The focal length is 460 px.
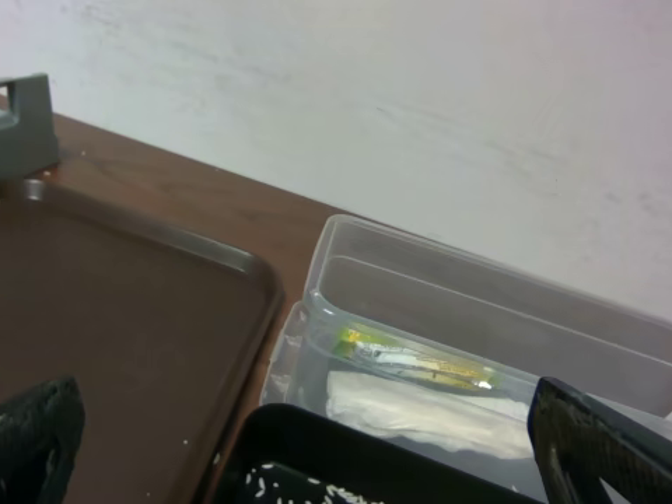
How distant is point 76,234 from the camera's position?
394mm

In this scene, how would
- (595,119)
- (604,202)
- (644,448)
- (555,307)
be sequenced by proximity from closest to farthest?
(644,448), (555,307), (595,119), (604,202)

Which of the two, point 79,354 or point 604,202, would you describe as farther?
point 604,202

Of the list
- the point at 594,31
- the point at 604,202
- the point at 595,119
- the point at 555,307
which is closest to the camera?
the point at 555,307

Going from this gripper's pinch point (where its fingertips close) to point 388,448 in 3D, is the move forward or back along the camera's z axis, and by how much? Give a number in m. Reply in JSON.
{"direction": "forward", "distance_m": 0.166}

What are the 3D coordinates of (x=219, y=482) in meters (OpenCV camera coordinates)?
(-0.061, 0.120, 0.231)

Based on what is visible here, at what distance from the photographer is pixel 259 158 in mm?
611

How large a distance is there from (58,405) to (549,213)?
2.003ft

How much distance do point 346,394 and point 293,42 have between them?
425 mm

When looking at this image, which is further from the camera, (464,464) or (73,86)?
(73,86)

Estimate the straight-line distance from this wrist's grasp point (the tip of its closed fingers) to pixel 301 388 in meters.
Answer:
0.233

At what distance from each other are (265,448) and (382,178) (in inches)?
16.26

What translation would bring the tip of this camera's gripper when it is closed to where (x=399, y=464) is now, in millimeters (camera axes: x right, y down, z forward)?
(44, 87, 169)

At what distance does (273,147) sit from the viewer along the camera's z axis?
1.975ft

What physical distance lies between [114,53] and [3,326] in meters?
0.428

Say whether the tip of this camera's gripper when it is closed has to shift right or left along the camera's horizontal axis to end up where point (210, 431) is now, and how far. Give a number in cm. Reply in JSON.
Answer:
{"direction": "left", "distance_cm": 6.8}

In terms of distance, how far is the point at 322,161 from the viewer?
602 mm

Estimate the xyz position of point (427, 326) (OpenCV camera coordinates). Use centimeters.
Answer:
(7.5, 6.2, 38.5)

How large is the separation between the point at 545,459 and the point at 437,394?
253 millimetres

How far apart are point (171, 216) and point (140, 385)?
23.4cm

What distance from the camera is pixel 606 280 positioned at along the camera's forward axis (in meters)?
0.628

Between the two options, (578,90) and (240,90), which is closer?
(578,90)

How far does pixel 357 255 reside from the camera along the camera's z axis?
1.188 ft

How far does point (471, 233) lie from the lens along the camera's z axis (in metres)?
0.621

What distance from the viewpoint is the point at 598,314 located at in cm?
36.8

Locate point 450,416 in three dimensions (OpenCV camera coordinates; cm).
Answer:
(7.7, 11.2, 31.7)

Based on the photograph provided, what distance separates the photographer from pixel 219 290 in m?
0.393
